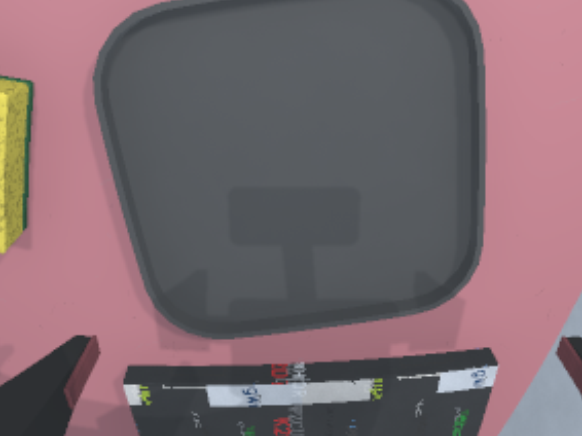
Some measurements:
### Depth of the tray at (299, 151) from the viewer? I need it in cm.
24.7

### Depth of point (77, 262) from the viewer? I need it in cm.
27.4

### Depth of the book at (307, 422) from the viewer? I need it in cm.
30.9

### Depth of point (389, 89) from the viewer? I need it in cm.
23.5

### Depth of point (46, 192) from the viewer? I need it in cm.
25.5

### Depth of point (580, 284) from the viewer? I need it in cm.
29.4

